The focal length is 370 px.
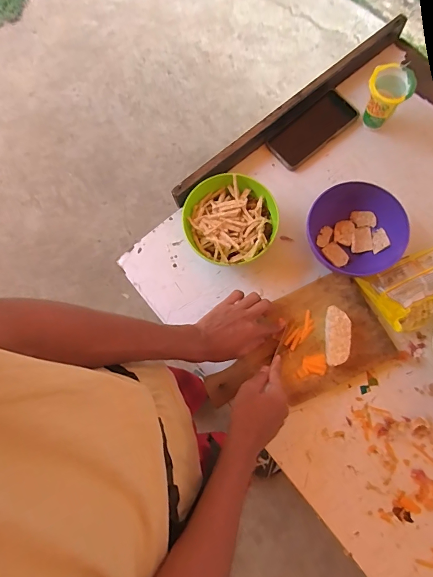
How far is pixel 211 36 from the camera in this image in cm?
170.8

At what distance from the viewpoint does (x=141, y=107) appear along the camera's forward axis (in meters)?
1.656

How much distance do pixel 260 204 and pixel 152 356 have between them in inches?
12.16

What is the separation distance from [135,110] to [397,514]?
1677 mm

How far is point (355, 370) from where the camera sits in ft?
1.910

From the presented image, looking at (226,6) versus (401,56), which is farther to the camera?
(226,6)

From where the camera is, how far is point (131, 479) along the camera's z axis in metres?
0.328

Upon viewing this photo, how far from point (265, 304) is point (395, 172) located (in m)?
0.356

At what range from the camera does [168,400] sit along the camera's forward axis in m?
0.455

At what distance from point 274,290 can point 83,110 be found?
4.674 ft

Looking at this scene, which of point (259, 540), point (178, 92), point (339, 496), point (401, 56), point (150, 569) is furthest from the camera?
point (178, 92)

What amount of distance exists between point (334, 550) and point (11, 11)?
2612mm

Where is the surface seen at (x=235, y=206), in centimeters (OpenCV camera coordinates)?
(3.0, -13.4, 60.8)

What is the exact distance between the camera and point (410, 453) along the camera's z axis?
1.861 ft

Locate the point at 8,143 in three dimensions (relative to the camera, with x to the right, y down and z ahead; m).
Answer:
(-0.862, -0.601, 1.539)

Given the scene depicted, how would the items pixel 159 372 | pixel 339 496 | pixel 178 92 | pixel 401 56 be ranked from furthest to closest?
1. pixel 178 92
2. pixel 401 56
3. pixel 339 496
4. pixel 159 372

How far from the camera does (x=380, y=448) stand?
22.46 inches

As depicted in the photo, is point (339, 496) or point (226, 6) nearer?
point (339, 496)

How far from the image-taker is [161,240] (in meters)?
0.674

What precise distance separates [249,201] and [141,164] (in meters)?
1.063

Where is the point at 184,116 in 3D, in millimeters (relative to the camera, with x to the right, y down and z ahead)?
(-134, -730, 1572)

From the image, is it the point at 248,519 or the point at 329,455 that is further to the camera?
the point at 248,519

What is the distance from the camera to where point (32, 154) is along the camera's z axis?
1572 millimetres
